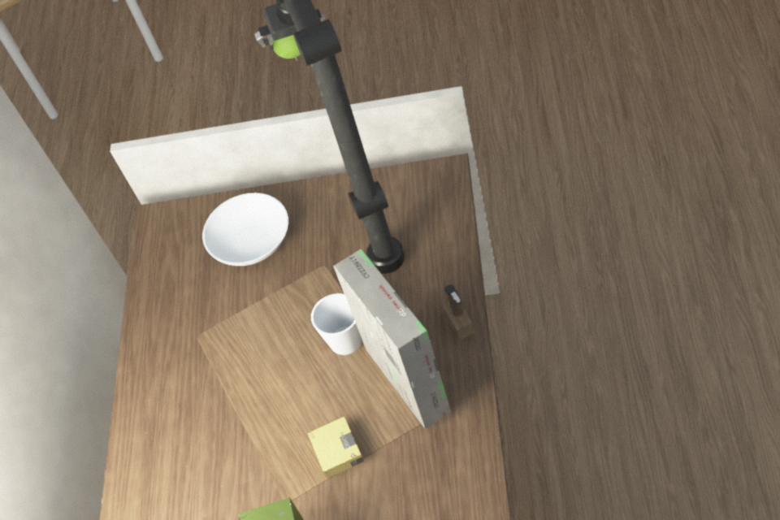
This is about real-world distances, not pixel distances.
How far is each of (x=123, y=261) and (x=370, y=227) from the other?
126.6 centimetres

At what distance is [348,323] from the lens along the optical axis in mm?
2103

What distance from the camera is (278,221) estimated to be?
227.8 centimetres

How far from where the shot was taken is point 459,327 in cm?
202.8

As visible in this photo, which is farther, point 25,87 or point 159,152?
point 25,87

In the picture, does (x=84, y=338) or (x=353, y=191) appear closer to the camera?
(x=353, y=191)

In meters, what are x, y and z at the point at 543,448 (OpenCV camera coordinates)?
(0.354, 0.435, 2.561)

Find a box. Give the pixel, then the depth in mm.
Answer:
[335, 447], 1937 mm

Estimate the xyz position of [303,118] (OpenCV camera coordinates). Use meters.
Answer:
(-0.178, -0.292, 2.280)

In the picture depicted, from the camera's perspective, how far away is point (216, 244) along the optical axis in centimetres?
226.9

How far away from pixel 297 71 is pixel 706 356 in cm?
154.8

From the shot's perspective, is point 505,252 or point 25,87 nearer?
point 505,252

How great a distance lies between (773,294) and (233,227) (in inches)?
51.93

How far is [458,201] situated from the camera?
224.3 centimetres

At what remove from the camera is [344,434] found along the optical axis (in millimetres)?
1949

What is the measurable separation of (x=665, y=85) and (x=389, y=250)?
1.344 metres

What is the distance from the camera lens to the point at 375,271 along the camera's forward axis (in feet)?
6.001

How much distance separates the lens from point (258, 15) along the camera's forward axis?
3.620 meters
